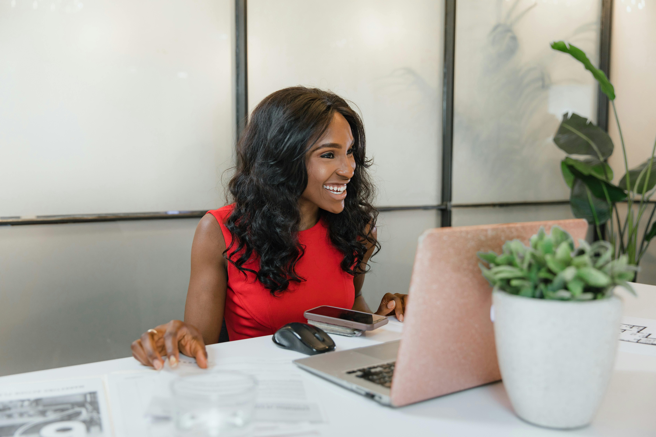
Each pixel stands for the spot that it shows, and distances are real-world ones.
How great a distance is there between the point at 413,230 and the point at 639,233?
1.75m

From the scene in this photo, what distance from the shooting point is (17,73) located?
189 centimetres

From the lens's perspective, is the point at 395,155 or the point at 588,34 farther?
the point at 588,34

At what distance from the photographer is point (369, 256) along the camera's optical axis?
1833 mm

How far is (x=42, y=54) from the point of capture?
6.32 ft

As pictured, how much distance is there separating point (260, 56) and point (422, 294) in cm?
200

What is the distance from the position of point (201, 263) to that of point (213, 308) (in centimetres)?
13

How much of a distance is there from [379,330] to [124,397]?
2.00ft

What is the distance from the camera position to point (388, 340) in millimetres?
1117

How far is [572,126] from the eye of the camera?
120 inches

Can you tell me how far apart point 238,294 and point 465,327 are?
2.83 ft

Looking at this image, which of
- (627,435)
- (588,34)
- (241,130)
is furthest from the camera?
(588,34)

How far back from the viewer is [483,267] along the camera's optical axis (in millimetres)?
719

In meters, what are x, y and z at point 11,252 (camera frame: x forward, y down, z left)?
(1.92, 0.13, 1.23)

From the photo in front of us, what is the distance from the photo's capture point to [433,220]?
3078 millimetres

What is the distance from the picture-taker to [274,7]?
8.05ft

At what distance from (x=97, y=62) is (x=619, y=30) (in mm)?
3425

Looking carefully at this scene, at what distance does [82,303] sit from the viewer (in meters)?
2.06

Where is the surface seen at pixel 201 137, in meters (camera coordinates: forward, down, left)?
(2.29, -0.37, 0.58)

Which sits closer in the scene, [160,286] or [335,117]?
[335,117]

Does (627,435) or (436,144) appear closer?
(627,435)

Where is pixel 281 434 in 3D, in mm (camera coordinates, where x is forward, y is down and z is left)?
(667, 290, 63)

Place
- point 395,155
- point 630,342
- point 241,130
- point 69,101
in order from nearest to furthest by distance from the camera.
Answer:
1. point 630,342
2. point 69,101
3. point 241,130
4. point 395,155
